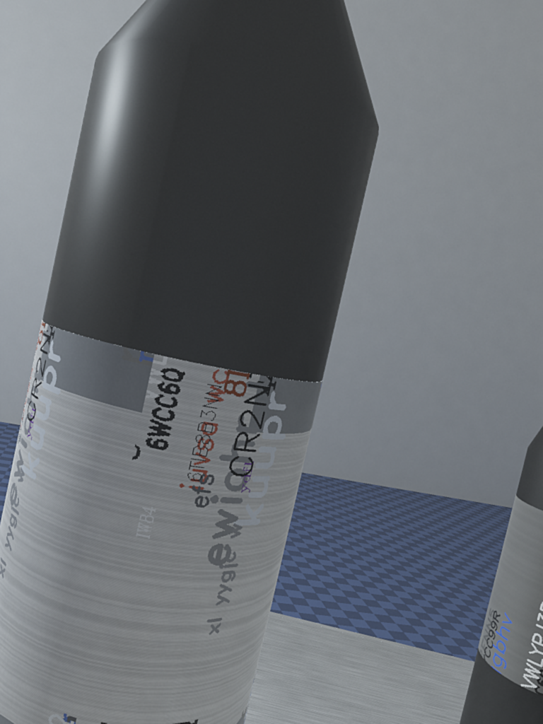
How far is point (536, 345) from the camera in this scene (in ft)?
9.854

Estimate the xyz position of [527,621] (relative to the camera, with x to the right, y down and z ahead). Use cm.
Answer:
(11.1, 11.2, 29.8)

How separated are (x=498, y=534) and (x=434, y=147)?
153.4 centimetres

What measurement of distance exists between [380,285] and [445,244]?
12.90 inches

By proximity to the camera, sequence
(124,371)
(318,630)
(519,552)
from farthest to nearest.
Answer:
(318,630)
(519,552)
(124,371)

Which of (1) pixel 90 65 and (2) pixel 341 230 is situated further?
(1) pixel 90 65

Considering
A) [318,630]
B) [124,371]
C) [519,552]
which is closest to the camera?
[124,371]

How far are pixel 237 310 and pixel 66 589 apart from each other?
0.280 feet

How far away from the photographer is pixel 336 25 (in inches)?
7.48

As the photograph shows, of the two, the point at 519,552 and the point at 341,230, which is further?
the point at 519,552

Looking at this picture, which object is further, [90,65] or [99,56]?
[90,65]

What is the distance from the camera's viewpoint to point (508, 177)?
2885 millimetres

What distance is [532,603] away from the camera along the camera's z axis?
0.298m

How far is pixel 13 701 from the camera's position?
185mm

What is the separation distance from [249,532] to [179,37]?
0.427ft

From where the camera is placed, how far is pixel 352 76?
0.189m

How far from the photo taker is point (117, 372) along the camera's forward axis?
0.176 metres

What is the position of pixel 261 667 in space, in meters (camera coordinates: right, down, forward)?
(-0.005, 0.153, 0.345)

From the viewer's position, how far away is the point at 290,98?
0.570 ft

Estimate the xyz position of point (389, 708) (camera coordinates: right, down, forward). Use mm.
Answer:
(57, 167, 333)

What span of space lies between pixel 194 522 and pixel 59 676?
54 millimetres

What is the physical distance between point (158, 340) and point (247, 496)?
0.049 meters

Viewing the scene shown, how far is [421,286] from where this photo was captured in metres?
2.848
